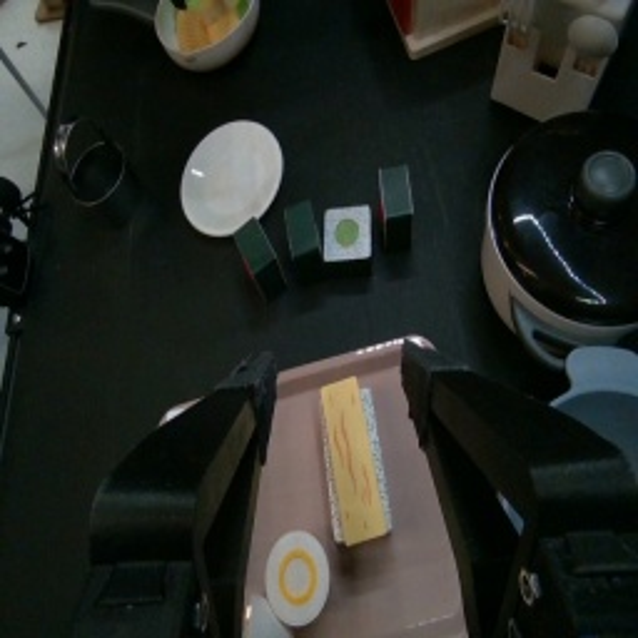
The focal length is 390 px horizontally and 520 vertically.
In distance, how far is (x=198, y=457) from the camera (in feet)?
0.27

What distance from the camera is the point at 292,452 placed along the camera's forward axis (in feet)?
0.92

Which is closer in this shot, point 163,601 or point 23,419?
point 163,601

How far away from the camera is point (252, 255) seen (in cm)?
32.2

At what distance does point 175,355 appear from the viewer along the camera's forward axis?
33.2cm

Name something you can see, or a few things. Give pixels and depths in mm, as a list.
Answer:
- black pot [579,225]: 247 mm

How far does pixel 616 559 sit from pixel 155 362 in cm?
32.7

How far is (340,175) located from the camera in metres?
0.38

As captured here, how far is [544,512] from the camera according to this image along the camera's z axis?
0.07m

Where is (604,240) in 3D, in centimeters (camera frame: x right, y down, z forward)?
(17.6, -3.6, 24.1)

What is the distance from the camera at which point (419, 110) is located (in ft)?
1.29

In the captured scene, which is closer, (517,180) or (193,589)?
(193,589)

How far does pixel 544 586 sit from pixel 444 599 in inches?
7.37

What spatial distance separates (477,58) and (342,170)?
17.5 centimetres

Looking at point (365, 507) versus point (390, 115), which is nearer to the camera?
point (365, 507)

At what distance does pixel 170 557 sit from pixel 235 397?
40 mm

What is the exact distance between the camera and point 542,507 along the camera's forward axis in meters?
0.07

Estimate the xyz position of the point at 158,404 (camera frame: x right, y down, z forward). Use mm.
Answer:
(-134, 54, 321)
